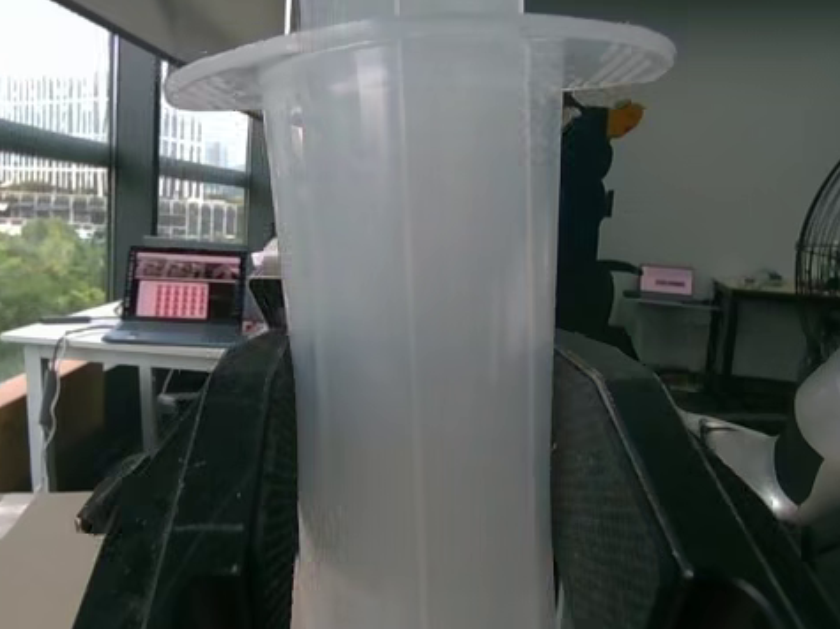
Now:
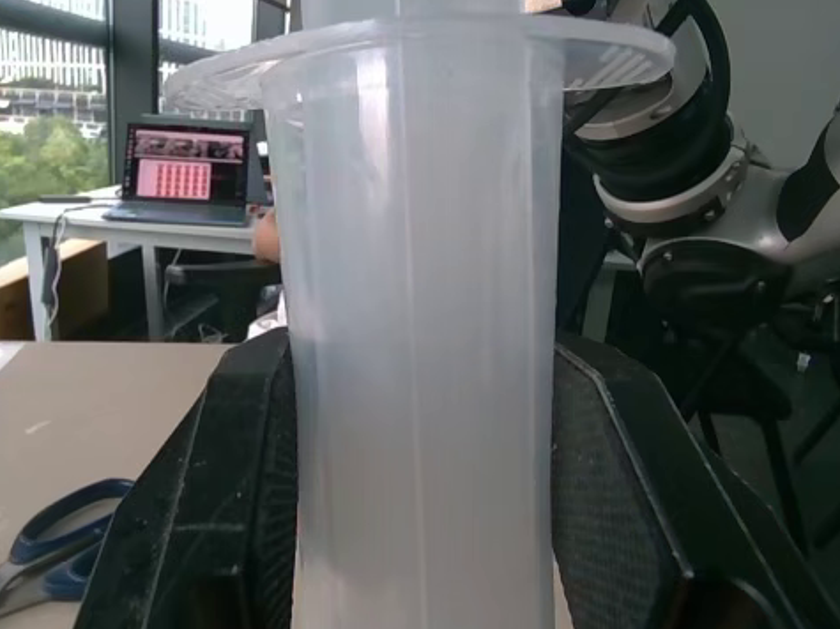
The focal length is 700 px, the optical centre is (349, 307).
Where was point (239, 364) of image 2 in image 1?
on the gripper
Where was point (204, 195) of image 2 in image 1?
[201, 314]
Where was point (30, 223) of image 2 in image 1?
[32, 345]
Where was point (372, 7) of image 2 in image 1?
moved
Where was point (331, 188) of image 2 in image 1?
moved
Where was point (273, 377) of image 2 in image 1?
on the gripper
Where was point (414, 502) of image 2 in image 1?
moved
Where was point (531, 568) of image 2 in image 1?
on the gripper
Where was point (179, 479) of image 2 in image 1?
on the gripper
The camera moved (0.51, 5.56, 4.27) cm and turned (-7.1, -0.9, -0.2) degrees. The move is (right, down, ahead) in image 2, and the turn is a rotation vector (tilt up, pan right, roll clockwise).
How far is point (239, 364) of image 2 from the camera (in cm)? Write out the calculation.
Same point in image 1: it moves with the camera, so can't triangulate
Depth by eye ≈ 8.5 cm
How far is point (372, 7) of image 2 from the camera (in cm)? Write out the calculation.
Same point in image 1: it moved, so can't triangulate
Depth by eye ≈ 8.1 cm
